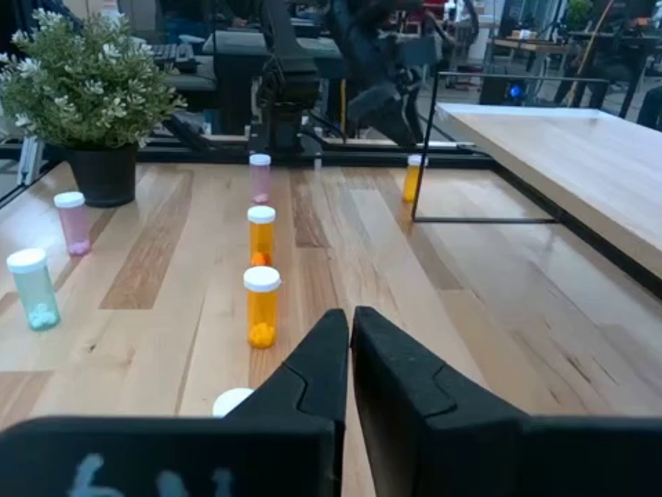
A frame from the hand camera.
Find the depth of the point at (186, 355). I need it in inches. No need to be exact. 13 in.
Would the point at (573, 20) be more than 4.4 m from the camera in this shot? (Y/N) N.
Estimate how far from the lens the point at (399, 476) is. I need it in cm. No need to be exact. 7 cm.
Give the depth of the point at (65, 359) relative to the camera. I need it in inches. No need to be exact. 13 in.
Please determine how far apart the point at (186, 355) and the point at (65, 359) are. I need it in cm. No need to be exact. 9 cm.
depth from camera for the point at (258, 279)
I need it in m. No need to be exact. 0.32 m.
